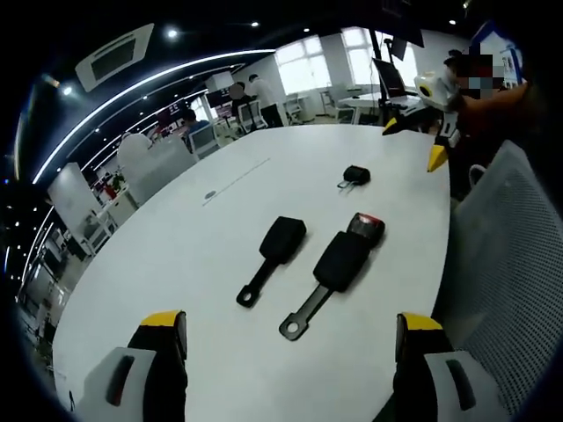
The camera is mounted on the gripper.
how far is it the surface at (303,94) to the surface at (273,357)
Give it in inches. Leave out the unit.
=> 199.1
At what distance from the camera does the surface at (376,348) appear in inches? Leave out the unit.
=> 6.1
is the surface at (371,230) nearer to camera compared to the surface at (201,170)
Return a boolean.
=> true
The surface at (224,225) or the surface at (273,357): which one is nearer the camera?
=> surface at (273,357)
Can you tell how far the surface at (417,233) is from the camera in inches? Leave out the unit.
=> 9.8
360in — is the surface at (303,94) closer than that to the camera? Return a boolean.
=> true
I need the actual distance from the surface at (417,233) to the surface at (224,225), not the on-screen one. Give it in inches. Leave out the unit.
=> 14.9
